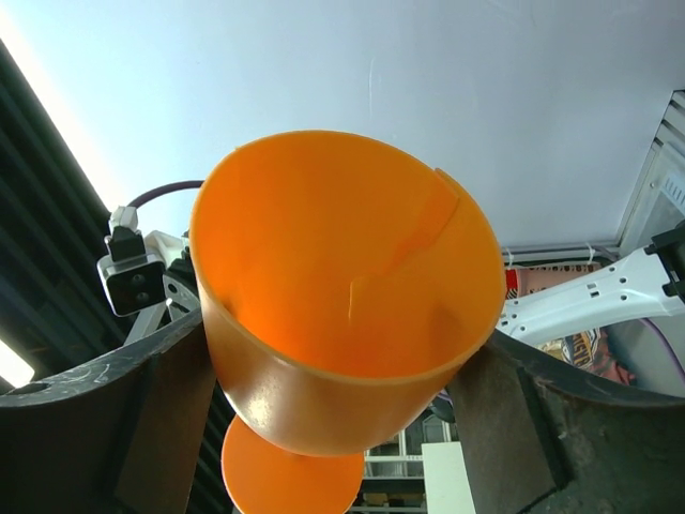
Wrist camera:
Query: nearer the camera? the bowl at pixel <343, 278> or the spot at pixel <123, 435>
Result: the spot at pixel <123, 435>
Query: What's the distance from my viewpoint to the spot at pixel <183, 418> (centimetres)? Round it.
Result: 11 cm
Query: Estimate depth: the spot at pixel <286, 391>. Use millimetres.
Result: 89 mm
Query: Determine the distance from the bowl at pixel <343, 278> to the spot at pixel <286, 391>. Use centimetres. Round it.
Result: 7 cm
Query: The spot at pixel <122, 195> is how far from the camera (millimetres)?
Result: 782 mm
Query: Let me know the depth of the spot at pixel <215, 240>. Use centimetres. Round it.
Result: 11 cm
